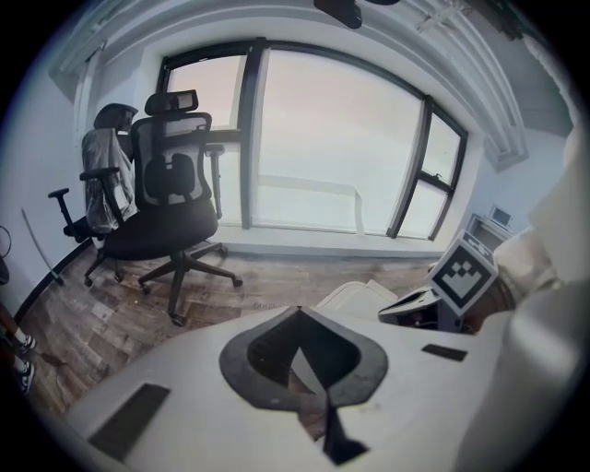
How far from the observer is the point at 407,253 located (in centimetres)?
128.9

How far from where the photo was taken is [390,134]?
3.318 ft

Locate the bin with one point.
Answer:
[355,297]

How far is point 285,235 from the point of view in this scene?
1.257 meters

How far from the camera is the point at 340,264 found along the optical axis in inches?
43.81

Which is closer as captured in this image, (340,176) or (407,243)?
(340,176)

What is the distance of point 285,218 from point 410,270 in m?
1.354

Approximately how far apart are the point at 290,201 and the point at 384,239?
3.726 ft

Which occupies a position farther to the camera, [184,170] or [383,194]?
[383,194]

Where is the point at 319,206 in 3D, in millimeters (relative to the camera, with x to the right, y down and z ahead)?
(227, -288, 1344)

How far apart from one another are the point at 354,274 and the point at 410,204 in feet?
3.919

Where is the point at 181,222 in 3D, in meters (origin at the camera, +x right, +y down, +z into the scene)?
(-0.500, -0.058, 0.501)

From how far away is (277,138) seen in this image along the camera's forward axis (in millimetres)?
1018

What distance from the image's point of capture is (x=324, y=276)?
0.974 m

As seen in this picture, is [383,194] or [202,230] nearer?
[202,230]

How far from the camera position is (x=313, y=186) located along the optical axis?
1.244 m

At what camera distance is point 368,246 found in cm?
125.1

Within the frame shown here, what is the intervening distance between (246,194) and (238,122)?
61.0cm
